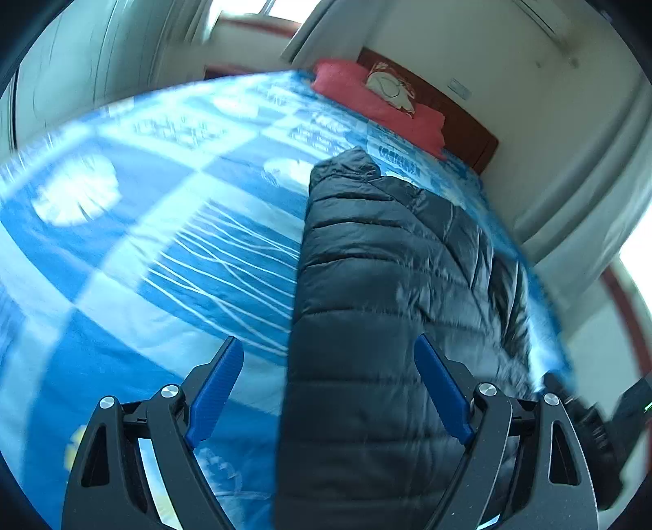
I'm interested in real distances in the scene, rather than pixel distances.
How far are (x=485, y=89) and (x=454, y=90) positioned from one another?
24.0cm

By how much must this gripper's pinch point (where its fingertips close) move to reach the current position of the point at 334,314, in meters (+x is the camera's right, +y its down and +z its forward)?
(0.003, -0.011, 0.008)

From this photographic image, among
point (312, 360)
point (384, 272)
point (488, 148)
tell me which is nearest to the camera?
point (312, 360)

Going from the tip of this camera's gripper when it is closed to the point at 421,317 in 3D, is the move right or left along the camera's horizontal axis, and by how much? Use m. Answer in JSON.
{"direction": "right", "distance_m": 0.059}

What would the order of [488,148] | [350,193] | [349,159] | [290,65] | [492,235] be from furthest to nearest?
[488,148]
[290,65]
[492,235]
[349,159]
[350,193]

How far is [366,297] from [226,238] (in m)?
0.142

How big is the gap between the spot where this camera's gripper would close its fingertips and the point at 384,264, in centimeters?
6.2

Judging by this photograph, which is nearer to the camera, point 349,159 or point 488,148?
point 349,159

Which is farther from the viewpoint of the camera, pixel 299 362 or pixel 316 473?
pixel 299 362

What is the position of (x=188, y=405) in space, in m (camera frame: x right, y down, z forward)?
(-0.045, 0.042, 0.062)

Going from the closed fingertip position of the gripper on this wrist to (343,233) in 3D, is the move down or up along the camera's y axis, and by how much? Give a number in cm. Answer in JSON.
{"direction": "up", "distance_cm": 6.3}

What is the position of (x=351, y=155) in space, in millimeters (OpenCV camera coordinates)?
(25, -129, 254)

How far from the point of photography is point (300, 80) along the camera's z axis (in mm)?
1030

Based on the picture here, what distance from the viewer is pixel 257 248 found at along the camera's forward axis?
0.225 m

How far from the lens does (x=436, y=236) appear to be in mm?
200

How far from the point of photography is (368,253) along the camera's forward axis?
16.6cm

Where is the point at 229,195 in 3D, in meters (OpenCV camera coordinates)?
(-0.106, -0.082, 0.242)

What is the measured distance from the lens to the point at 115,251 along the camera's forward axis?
142mm

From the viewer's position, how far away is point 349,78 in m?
1.006

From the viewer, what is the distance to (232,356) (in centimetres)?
9.7

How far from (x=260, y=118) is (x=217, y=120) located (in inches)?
4.40

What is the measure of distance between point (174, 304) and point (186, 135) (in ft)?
0.834

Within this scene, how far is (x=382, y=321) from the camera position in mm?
138

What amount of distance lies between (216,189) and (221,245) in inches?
2.96

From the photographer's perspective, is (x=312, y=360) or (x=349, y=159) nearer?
(x=312, y=360)

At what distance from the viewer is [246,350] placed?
0.552 feet

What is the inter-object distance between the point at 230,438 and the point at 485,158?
6.446ft
